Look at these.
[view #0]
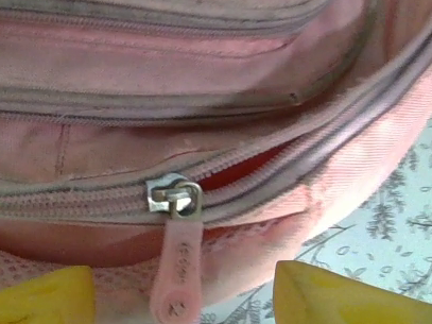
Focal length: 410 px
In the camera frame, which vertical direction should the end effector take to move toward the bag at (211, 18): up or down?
up
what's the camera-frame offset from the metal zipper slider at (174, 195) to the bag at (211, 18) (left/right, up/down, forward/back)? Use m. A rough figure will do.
0.01 right / 0.06 up / 0.04 forward
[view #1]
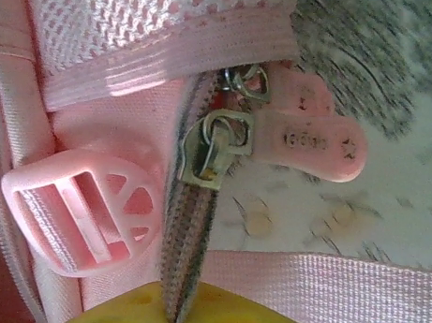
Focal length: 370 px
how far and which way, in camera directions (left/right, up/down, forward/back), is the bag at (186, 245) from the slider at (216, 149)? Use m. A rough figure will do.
0.01 left / 0.02 down / 0.00 forward
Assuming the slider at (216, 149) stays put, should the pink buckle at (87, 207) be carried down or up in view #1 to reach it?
up
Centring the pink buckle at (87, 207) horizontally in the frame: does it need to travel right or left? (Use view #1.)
right
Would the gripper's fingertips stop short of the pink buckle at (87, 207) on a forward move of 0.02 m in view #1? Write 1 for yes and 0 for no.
0
